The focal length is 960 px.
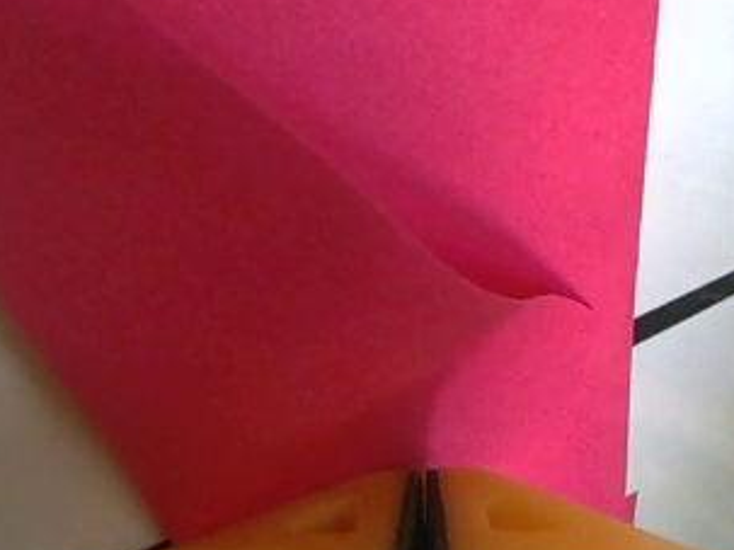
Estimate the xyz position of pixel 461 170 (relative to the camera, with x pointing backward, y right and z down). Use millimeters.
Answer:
(-83, 8, -9)

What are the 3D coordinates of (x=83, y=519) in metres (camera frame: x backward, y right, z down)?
(-0.073, -0.020, 0.017)

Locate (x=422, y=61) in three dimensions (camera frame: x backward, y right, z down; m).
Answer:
(-0.076, 0.004, -0.017)

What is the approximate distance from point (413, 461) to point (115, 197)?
4.3cm

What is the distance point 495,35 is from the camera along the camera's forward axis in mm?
80

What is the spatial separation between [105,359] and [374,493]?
0.097 feet

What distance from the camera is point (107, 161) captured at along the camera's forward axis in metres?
0.061

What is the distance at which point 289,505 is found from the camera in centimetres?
8.5

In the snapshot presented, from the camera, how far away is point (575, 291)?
0.333ft

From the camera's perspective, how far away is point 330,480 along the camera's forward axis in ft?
0.283

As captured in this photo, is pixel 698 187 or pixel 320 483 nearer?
pixel 320 483

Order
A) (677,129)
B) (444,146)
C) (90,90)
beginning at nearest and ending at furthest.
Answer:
(90,90) < (444,146) < (677,129)

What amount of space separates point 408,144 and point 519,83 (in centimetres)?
1.4

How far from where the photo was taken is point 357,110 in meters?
0.073

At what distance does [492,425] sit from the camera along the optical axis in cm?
9.9

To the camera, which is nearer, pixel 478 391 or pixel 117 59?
pixel 117 59

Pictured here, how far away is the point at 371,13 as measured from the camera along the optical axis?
7.0 centimetres

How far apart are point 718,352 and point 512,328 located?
0.054 meters

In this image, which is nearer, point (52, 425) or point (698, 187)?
point (52, 425)

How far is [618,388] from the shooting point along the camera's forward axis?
0.115 m

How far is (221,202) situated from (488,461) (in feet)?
0.152

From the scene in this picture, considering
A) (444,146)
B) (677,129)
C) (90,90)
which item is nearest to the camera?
(90,90)

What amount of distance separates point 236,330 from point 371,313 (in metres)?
0.013
